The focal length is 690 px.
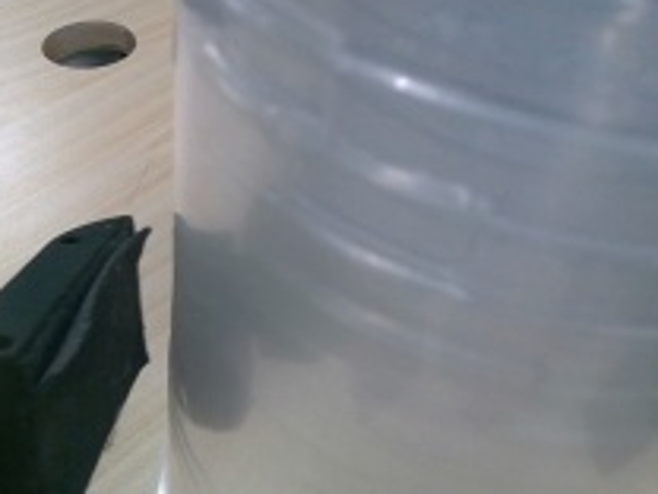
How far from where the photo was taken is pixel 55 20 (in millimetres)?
379

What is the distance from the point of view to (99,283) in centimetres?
8.5

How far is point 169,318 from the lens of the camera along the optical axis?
246mm

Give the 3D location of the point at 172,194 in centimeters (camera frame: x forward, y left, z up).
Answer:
(28.9, 6.7, 2.2)

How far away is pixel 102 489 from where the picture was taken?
0.20 metres

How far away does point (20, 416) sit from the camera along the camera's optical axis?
0.224 feet

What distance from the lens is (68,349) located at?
7.6 centimetres

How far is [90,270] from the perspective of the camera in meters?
0.09

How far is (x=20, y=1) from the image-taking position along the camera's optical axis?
390 millimetres

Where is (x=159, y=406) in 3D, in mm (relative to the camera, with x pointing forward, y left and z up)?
(221, 55, -51)

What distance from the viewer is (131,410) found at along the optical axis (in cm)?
22.0
